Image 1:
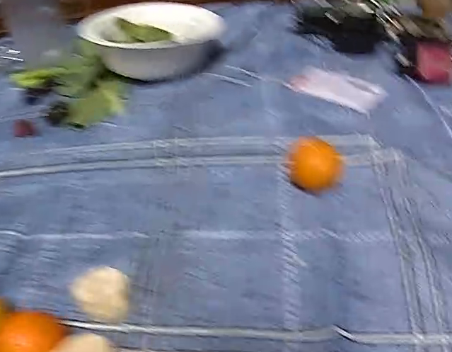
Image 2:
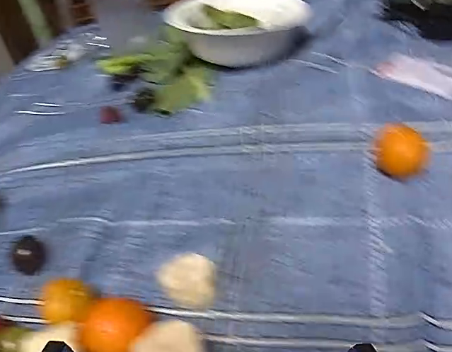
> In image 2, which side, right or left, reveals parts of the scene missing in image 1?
Left.
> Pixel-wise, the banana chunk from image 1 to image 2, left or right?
Right.
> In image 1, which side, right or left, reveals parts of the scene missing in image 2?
Right.
